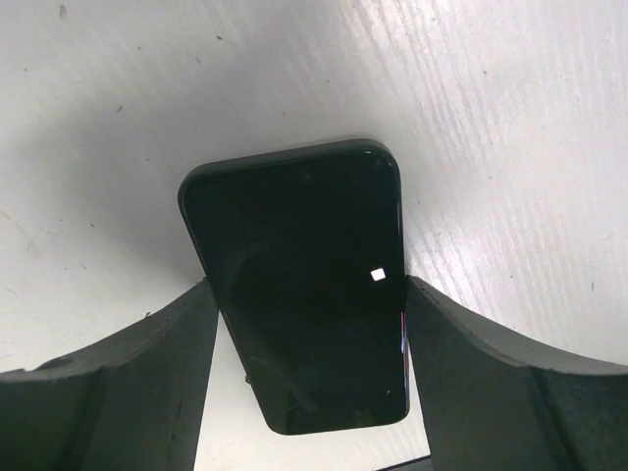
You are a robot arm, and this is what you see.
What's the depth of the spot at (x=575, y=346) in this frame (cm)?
It's about 17.2 centimetres away.
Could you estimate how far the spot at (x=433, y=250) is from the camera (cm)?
14.2 centimetres or so.
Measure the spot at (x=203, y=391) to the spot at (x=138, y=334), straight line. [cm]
Roughly 4.2 centimetres in a straight line.
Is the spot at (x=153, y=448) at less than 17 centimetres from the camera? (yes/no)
Yes.
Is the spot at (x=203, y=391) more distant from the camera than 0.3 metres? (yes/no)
No.
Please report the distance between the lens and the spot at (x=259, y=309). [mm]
About 145 millimetres.
